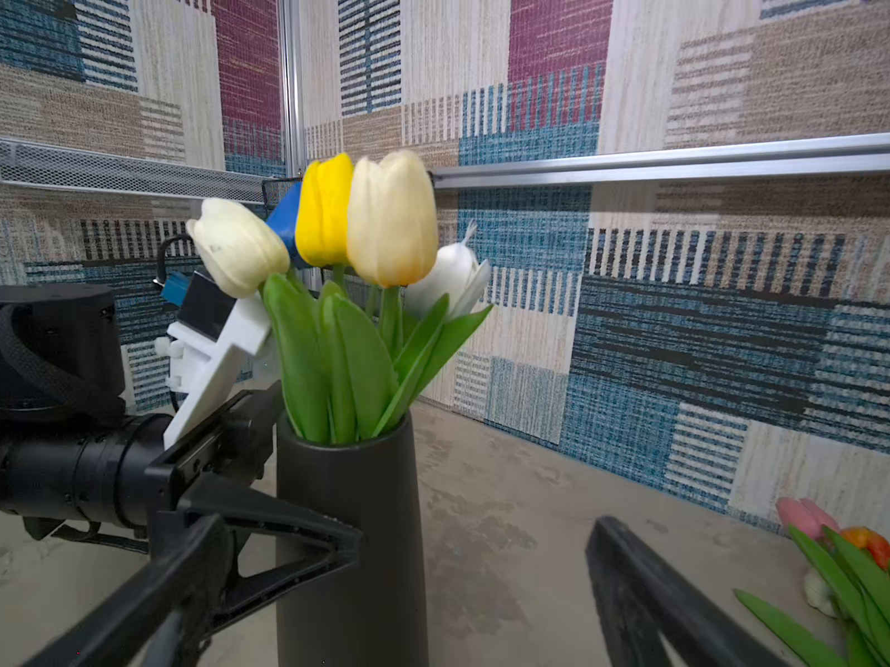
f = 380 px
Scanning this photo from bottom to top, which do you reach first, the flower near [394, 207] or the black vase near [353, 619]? The black vase
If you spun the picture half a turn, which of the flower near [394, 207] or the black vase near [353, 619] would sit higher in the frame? The black vase
